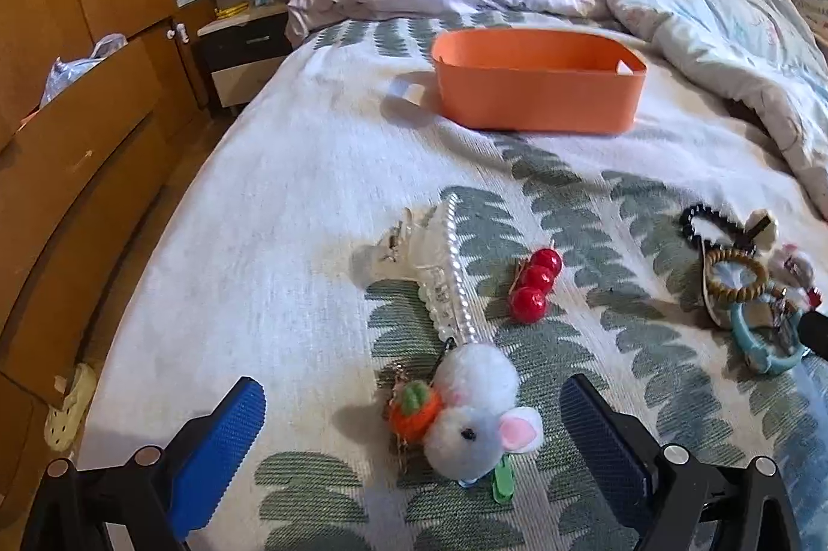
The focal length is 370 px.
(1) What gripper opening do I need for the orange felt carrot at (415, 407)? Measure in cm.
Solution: It's about 1.7 centimetres across.
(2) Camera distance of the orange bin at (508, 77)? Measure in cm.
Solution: About 25.8 centimetres from the camera.
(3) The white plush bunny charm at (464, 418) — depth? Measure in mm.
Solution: It's 125 millimetres away.
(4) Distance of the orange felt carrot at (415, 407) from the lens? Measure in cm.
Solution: It's roughly 12.9 centimetres from the lens.
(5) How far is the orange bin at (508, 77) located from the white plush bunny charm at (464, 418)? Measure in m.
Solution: Best guess: 0.255 metres.
